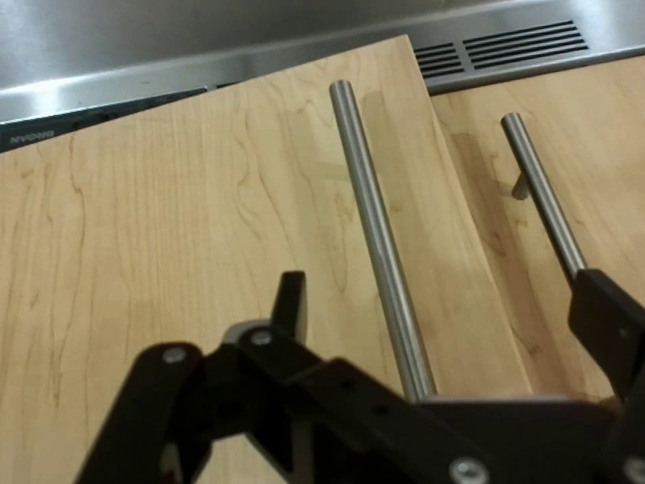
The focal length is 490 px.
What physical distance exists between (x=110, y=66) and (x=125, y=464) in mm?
338

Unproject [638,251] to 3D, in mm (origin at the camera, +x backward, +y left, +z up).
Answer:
(-268, -178, -5)

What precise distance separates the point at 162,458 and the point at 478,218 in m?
0.246

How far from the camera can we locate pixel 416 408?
0.278 feet

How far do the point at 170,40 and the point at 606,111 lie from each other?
11.71 inches

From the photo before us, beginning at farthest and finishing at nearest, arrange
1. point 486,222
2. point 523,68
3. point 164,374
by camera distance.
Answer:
point 523,68, point 486,222, point 164,374

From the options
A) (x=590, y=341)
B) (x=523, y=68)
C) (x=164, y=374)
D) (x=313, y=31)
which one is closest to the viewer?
(x=164, y=374)

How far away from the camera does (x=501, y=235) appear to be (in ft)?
0.928

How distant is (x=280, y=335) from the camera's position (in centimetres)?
11.6

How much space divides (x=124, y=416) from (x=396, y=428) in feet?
0.160

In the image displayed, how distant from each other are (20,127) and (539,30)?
0.366m

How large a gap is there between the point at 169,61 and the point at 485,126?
0.736ft

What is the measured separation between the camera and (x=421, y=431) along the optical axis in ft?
0.251

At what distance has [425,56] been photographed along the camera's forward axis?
345 millimetres

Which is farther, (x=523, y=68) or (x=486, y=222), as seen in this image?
(x=523, y=68)

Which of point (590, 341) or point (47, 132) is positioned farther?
point (47, 132)

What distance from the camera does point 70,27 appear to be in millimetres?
336

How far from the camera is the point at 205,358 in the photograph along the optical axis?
114 mm

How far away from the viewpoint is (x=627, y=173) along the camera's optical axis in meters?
0.291

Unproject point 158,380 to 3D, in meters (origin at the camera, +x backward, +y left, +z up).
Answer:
(-0.100, 0.032, -0.028)

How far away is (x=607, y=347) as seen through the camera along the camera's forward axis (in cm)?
13.6

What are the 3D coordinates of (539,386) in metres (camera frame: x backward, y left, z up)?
(-0.245, -0.111, -0.073)

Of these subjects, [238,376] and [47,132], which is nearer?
[238,376]
